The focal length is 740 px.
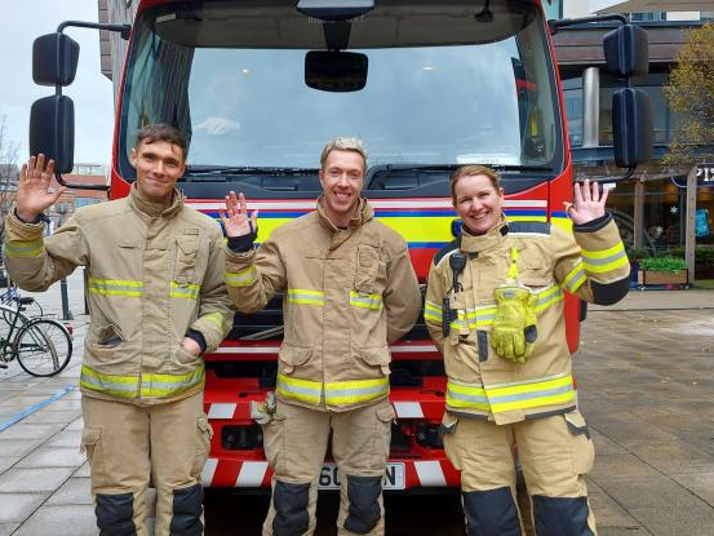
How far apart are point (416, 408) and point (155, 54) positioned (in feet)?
6.99

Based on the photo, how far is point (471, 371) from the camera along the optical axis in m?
2.79

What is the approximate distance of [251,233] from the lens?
2768 millimetres

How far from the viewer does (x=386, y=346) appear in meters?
3.06

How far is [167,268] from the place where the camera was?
2895 mm

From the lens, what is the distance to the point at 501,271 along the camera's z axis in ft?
9.16

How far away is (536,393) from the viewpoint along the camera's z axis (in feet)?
9.02

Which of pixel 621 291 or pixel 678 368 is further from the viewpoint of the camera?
pixel 678 368

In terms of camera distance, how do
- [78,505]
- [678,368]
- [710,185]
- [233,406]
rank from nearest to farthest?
1. [233,406]
2. [78,505]
3. [678,368]
4. [710,185]

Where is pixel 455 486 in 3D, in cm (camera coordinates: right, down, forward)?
(43, 96, 331)

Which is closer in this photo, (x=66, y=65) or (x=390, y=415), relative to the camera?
(x=390, y=415)

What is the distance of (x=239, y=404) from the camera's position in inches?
127

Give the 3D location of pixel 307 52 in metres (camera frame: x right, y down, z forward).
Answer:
(-0.24, -1.05, 3.63)

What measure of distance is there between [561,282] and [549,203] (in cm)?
74

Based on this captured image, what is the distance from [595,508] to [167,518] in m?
2.37

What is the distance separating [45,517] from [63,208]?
128ft

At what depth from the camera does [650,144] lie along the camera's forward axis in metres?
3.76

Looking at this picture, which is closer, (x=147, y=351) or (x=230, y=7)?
(x=147, y=351)

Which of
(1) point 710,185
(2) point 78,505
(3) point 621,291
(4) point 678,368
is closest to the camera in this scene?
(3) point 621,291

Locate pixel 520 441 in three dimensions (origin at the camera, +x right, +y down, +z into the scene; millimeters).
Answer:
(609, 645, 2813)

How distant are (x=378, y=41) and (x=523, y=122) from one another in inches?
32.0

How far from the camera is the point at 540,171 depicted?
3.59 metres

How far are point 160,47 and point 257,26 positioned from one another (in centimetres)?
50
